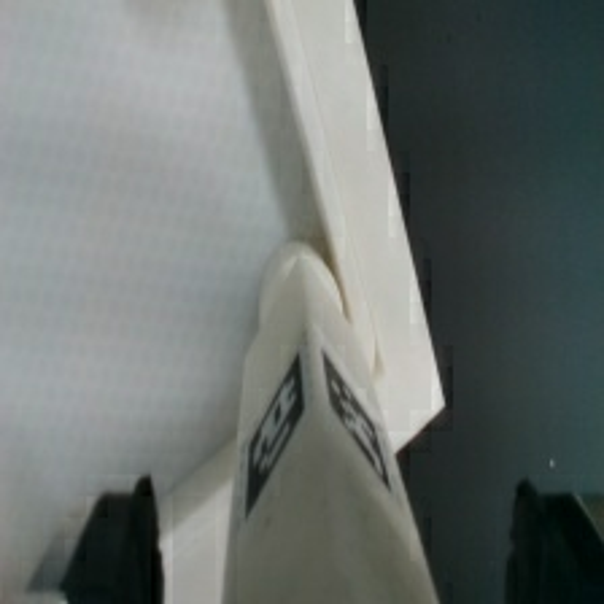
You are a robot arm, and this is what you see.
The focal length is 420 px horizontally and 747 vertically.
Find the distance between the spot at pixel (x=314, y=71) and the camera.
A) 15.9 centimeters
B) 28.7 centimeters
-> A
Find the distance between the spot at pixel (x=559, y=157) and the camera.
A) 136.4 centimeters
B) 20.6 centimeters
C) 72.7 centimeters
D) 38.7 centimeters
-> B
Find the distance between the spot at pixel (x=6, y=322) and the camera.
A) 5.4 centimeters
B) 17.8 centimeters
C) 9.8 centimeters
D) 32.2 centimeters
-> B
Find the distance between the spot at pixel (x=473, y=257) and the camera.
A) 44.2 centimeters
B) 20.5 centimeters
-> B
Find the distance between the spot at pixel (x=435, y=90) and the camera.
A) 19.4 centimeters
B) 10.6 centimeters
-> A
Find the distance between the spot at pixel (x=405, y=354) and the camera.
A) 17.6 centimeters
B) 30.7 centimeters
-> A
